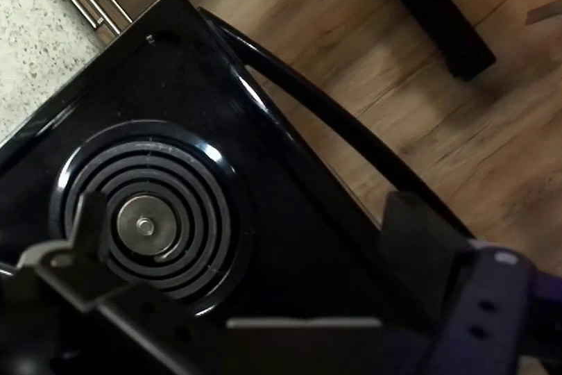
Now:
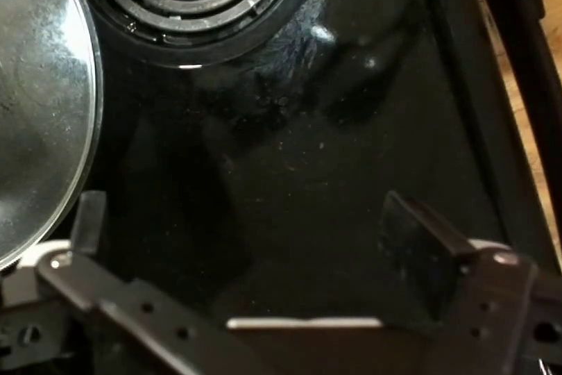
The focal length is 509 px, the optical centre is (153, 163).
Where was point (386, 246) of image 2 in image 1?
on the gripper
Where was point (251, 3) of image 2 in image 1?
[214, 270]
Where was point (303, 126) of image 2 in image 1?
hidden
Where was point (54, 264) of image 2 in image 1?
on the gripper
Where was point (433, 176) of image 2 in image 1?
hidden
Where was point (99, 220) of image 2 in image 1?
on the gripper
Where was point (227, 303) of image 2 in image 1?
out of view
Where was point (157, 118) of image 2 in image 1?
hidden
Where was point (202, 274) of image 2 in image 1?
out of view
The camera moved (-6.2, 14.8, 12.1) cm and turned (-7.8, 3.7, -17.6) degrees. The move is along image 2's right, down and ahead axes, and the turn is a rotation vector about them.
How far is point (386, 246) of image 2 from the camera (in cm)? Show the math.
In image 1: it moves with the camera, so can't triangulate
Depth: about 15.9 cm
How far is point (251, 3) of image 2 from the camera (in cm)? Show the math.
In image 1: (214, 270)
Lens distortion: small
Corrected for the turn = (214, 270) rotated by (7.8, -3.7, 17.6) degrees = (157, 208)
Parallax in y = 208 - 3 = 205 px
Pixels from centre = 208 - 163 = 45 px
Depth = (focal length * move down - pixels from centre * move ahead) / parallax = (509 * 14.8 - 45 * 12.1) / 205 = (7533.2 - 544.5) / 205 = 6988.7 / 205 = 34.1 cm
